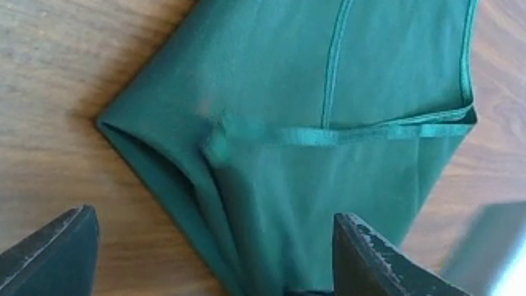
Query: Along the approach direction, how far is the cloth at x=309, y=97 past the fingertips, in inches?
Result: 5.4 inches
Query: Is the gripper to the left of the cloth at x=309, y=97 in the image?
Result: yep
